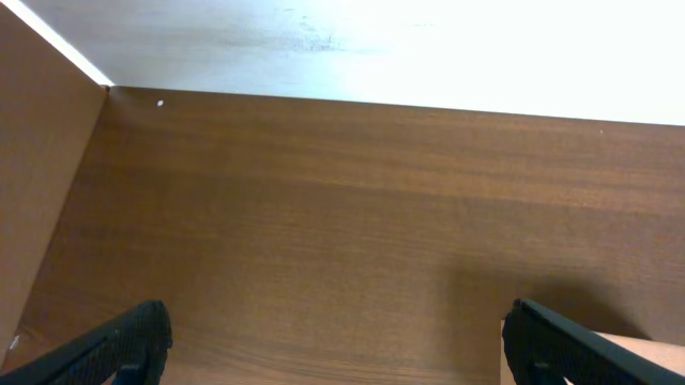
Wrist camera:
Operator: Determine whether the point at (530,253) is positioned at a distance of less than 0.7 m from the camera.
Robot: Yes
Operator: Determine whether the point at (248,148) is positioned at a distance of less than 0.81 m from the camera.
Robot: Yes
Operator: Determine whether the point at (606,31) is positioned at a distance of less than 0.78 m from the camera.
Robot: Yes
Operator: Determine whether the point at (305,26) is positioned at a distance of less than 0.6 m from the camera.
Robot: Yes
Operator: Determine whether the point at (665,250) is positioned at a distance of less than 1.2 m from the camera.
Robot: Yes
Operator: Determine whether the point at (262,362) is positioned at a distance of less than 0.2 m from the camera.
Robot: No
